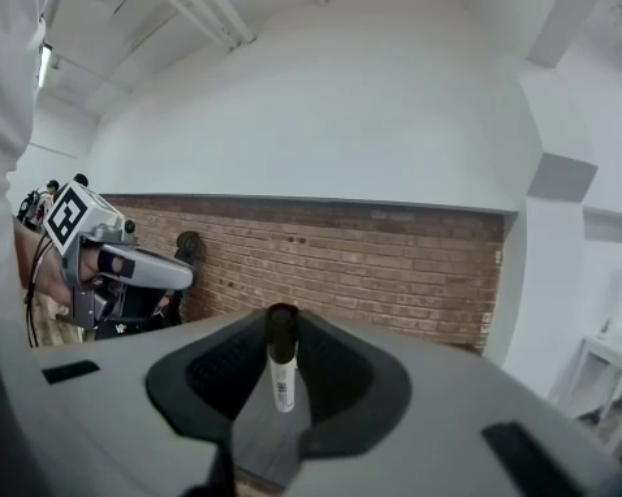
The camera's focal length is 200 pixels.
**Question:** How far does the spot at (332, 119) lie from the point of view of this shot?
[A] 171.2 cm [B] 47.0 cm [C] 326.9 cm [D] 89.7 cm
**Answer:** [D] 89.7 cm

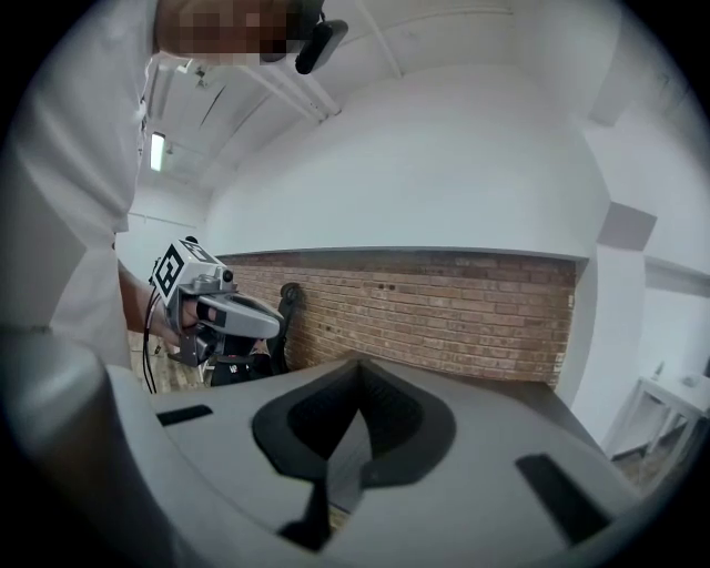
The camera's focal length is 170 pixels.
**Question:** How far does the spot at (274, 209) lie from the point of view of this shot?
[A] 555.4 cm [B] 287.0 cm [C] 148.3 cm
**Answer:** [C] 148.3 cm

